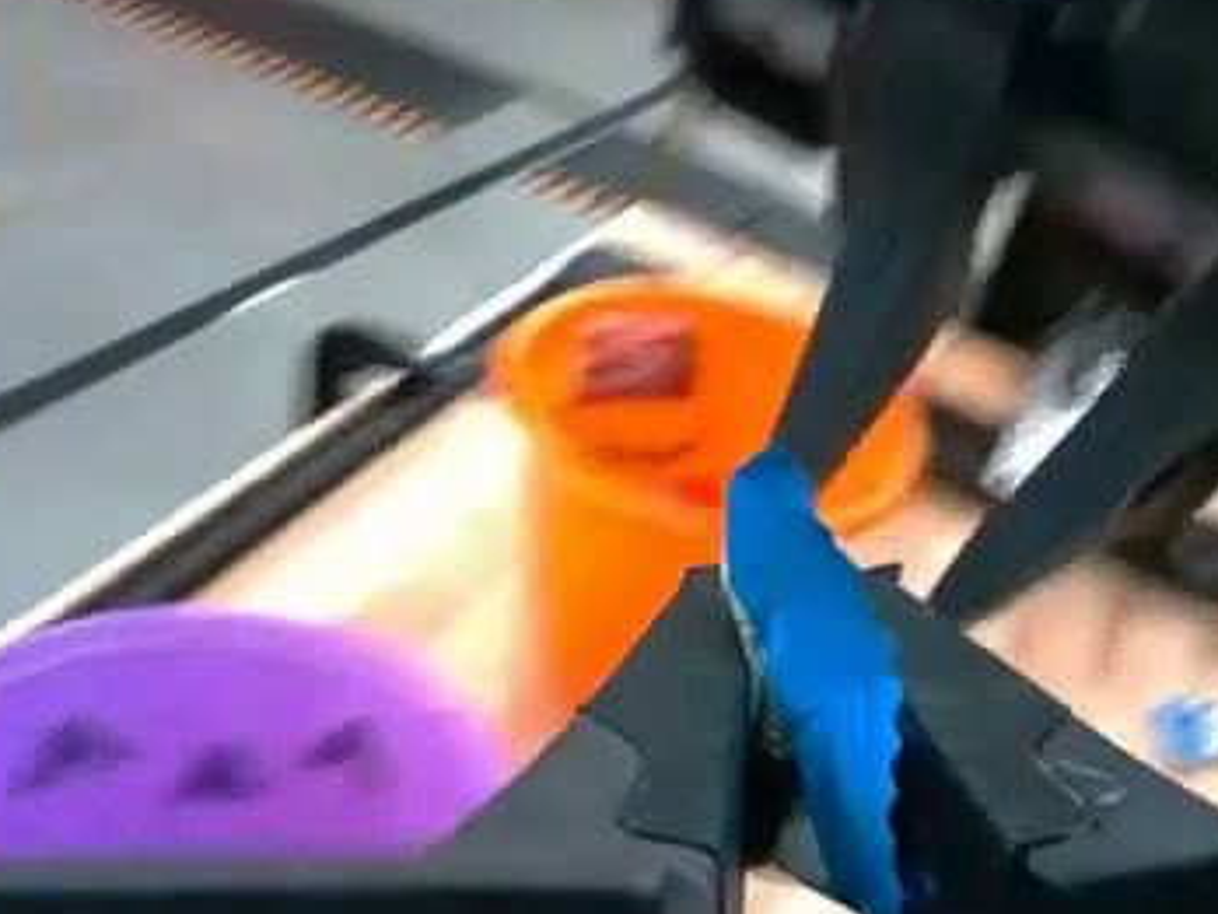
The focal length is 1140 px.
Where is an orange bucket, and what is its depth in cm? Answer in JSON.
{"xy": [596, 562], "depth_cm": 41.4}
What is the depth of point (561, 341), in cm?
48.1
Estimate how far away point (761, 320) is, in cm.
51.2
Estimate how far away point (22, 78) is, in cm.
264.6
